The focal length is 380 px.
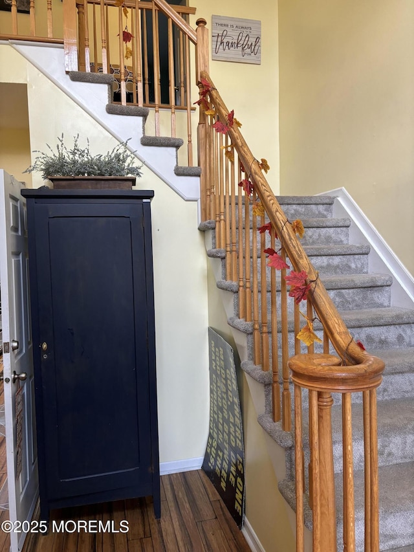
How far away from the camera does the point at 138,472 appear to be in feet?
6.87

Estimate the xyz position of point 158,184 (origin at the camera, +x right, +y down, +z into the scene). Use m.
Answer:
(-0.32, -0.60, 2.52)

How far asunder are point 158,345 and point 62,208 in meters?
1.11

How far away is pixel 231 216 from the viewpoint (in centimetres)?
205

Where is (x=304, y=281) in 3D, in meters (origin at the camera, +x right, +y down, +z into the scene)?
(0.31, 0.02, 1.23)

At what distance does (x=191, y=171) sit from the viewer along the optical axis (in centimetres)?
253

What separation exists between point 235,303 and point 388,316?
2.99 ft

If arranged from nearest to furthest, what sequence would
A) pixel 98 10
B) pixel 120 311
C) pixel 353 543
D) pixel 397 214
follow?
pixel 353 543
pixel 120 311
pixel 397 214
pixel 98 10

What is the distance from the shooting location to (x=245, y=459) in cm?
207

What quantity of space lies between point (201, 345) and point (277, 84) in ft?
9.68

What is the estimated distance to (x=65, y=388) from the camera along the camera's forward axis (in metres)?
1.99

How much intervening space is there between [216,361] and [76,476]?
1.01 m

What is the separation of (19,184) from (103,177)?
567 millimetres

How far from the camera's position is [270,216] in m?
1.51

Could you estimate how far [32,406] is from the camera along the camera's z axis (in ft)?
7.49

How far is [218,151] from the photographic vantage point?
2271 millimetres

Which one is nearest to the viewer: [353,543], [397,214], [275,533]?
[353,543]

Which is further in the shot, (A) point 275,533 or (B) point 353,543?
(A) point 275,533

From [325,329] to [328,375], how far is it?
0.25m

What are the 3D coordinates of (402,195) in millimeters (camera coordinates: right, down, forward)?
(1222, -505, 2389)

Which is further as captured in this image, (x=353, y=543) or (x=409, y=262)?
(x=409, y=262)

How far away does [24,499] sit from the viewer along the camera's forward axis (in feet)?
6.57
